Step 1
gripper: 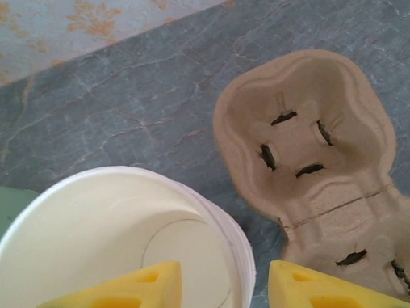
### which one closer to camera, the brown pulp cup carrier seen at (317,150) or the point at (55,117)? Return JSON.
{"value": "brown pulp cup carrier seen at (317,150)"}

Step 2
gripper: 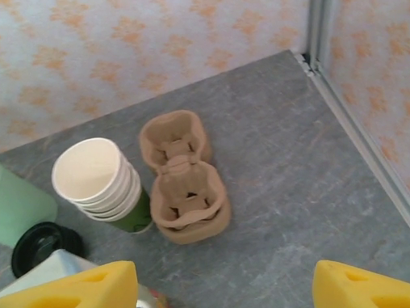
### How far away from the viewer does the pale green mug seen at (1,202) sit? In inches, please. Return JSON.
{"value_in": 18.6}

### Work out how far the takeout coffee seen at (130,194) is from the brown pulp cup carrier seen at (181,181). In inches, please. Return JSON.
{"value_in": 3.3}

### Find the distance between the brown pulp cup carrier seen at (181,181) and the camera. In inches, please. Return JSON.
{"value_in": 18.7}

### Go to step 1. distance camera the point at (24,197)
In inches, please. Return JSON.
{"value_in": 12.2}

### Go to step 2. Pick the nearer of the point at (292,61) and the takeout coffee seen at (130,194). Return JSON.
{"value": "takeout coffee seen at (130,194)"}

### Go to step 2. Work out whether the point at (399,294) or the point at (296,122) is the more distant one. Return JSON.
{"value": "point at (296,122)"}

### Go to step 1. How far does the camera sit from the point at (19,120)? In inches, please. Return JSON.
{"value_in": 14.6}

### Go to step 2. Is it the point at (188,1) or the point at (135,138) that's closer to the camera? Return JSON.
{"value": "point at (188,1)"}

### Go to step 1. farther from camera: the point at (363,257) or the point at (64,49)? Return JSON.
{"value": "point at (64,49)"}

